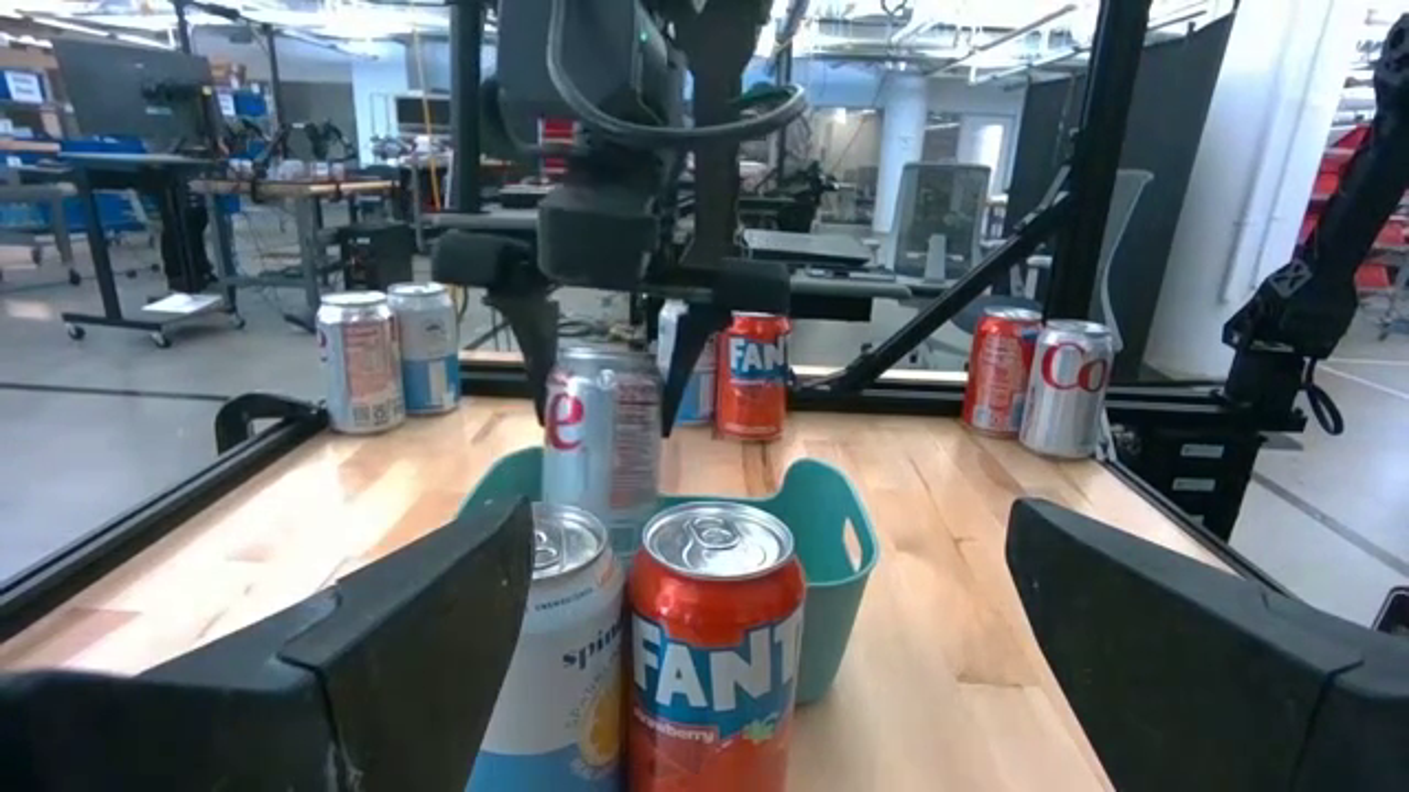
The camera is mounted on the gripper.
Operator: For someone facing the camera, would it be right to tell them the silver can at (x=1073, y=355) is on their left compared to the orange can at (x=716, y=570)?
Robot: yes
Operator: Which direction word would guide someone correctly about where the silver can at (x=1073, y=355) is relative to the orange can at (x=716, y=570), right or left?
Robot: right
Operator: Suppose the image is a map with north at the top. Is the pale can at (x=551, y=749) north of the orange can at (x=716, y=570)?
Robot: no
